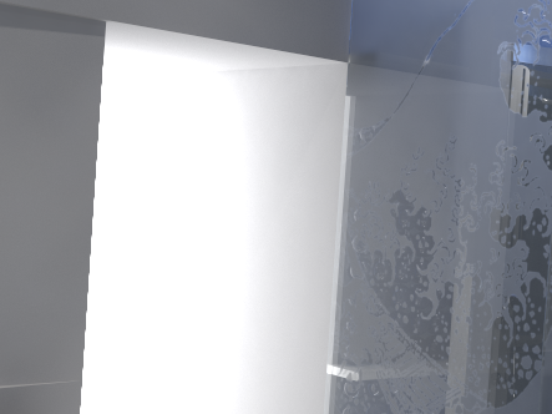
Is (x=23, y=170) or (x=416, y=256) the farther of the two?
(x=416, y=256)

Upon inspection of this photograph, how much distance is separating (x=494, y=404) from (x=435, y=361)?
28cm

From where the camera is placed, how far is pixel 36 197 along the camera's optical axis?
336 cm

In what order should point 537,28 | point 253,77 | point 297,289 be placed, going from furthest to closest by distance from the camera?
point 253,77, point 297,289, point 537,28

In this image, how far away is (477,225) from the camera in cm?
342

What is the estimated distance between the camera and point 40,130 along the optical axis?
3353 millimetres

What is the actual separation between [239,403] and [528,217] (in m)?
1.70

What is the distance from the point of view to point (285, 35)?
12.6ft

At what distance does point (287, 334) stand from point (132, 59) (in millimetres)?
1266

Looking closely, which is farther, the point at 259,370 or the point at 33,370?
the point at 259,370

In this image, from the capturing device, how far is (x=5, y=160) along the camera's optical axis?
10.8 ft

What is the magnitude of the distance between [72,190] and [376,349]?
1156 millimetres

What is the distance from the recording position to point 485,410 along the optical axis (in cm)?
336

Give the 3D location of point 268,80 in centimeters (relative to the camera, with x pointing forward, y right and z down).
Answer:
(442, -3, -50)

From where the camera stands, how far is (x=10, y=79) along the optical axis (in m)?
3.29

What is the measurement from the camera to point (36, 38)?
10.9 feet

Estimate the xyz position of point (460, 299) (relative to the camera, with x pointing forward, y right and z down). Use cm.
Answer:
(347, 58, 30)

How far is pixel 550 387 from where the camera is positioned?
313cm

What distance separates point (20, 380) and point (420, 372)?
1246 mm

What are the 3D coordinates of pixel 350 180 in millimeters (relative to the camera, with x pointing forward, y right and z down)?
(3941, 268, -96)

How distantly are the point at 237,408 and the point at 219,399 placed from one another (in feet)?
0.42

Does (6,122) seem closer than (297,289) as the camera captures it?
Yes

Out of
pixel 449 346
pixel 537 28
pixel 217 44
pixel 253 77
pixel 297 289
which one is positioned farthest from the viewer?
pixel 253 77
